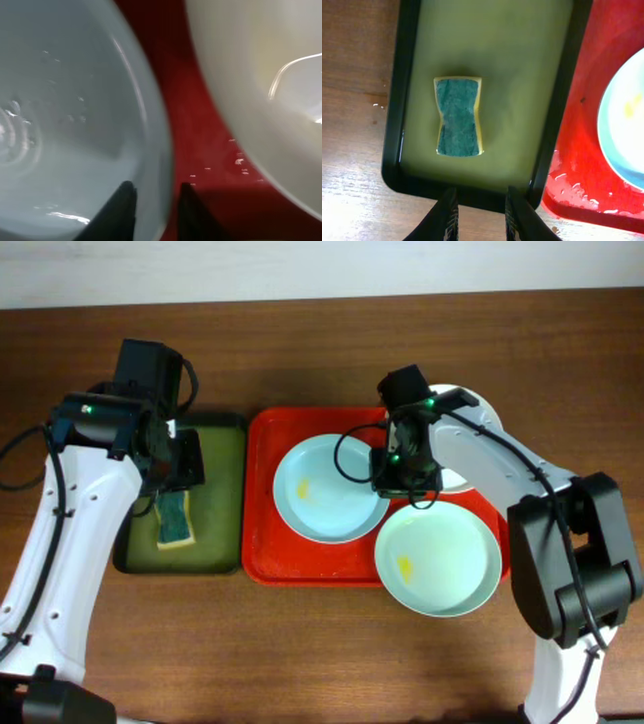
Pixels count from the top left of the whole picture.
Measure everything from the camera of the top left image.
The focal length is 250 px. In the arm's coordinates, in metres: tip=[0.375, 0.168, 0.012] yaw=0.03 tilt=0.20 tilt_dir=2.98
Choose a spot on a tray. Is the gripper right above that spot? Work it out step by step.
Tray: at (196, 118)
Going straight down, the gripper lands at: (161, 168)
Error right in the image ≈ 0.014 m
Error up in the image ≈ 0.025 m
Image right, in the arm's axes = (cos(yaw), sin(yaw)) = (cos(0.03), sin(0.03)) = (1.000, 0.030)
Image up, in the arm's axes = (-sin(yaw), cos(yaw)) = (-0.030, 1.000)
Move = error right · image right + error up · image up = 0.014 · (1.000, 0.030) + 0.025 · (-0.030, 1.000) = (0.013, 0.025) m
Target = tip + move = (0.375, 0.168) + (0.013, 0.025) = (0.388, 0.193) m
Distance to move = √(0.013² + 0.025²) = 0.028 m
Lined up (within 0.02 m)? 0.028 ≥ 0.02, so no
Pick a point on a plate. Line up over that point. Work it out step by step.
Plate: at (10, 102)
Going straight down, the gripper lands at: (161, 168)
Error right in the image ≈ -0.070 m
Error up in the image ≈ 0.024 m
Image right, in the arm's axes = (cos(yaw), sin(yaw)) = (cos(0.03), sin(0.03)) = (1.000, 0.030)
Image up, in the arm's axes = (-sin(yaw), cos(yaw)) = (-0.030, 1.000)
Move = error right · image right + error up · image up = -0.070 · (1.000, 0.030) + 0.024 · (-0.030, 1.000) = (-0.071, 0.022) m
Target = tip + move = (0.375, 0.168) + (-0.071, 0.022) = (0.304, 0.190) m
Distance to move = √((-0.071)² + 0.022²) = 0.074 m
Lined up before the move (within 0.02 m)? 0.074 ≥ 0.02, so no
